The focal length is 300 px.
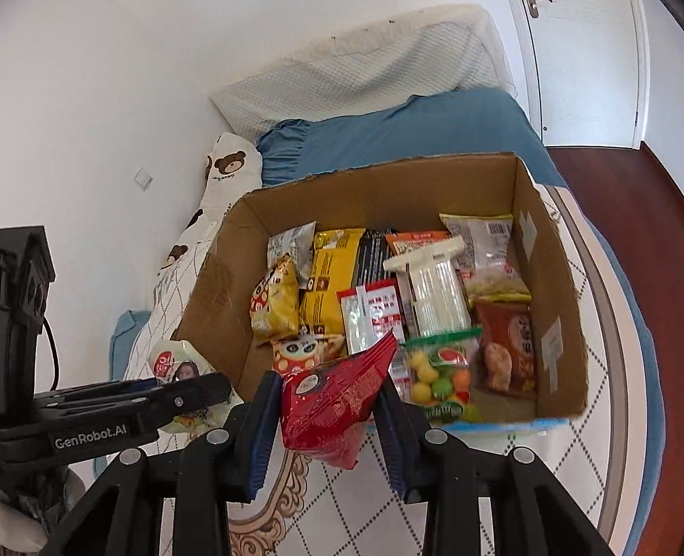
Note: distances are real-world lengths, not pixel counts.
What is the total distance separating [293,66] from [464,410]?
61.09 inches

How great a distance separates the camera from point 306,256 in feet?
1.172

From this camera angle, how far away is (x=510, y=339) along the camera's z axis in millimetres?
230

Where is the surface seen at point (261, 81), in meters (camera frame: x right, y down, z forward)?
(-0.396, -1.026, 1.281)

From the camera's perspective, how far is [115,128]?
0.887 m

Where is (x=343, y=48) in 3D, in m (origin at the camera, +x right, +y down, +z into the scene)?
(0.021, -1.063, 1.098)

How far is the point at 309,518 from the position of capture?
22.2cm

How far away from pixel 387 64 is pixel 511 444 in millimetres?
1460

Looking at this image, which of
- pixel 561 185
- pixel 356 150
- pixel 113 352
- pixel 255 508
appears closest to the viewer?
pixel 255 508

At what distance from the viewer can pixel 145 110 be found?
3.337 ft

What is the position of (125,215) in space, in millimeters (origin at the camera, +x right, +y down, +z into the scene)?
(-865, -273, 974)

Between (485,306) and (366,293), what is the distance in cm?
11.4

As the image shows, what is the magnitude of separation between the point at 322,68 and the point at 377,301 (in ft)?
4.528

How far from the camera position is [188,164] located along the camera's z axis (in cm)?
128.7

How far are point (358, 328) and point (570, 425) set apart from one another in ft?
0.727

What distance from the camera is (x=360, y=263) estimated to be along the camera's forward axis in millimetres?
318

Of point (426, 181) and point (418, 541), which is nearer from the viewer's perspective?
point (418, 541)

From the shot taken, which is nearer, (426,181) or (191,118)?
(426,181)

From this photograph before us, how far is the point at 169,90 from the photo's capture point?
3.689 feet

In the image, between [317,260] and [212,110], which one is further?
[212,110]

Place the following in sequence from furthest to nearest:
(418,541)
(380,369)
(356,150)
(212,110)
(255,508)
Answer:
(212,110) > (356,150) > (255,508) > (418,541) > (380,369)

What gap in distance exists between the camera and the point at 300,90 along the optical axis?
1306 mm

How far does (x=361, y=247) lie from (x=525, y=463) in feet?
0.930
